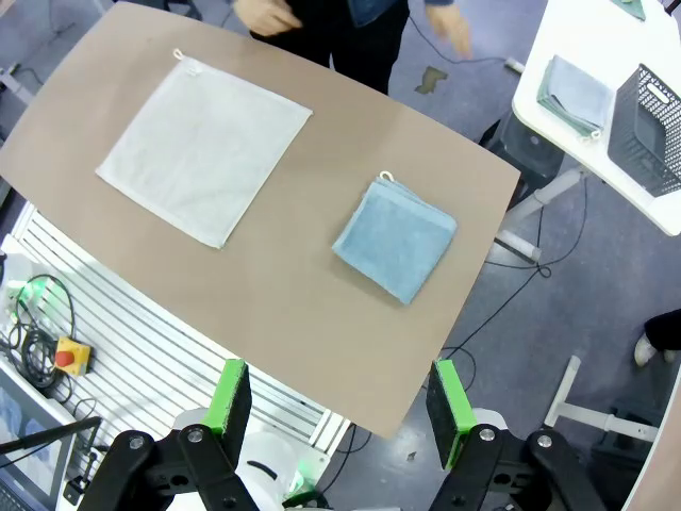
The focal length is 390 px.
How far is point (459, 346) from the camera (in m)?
1.564
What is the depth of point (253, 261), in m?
0.692
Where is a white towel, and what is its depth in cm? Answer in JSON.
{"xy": [195, 157], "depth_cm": 72.4}
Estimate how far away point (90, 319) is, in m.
0.793
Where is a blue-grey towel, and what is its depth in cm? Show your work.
Position in the image: (396, 236)
Edges: (355, 212), (435, 265)
Span in the image = √((435 − 355)² + (265 − 212)²) = 96 px
Actual span ≈ 17.2 cm
Depth = focal length × actual span / span in the image = 390 × 17.2 / 96 = 69.9 cm
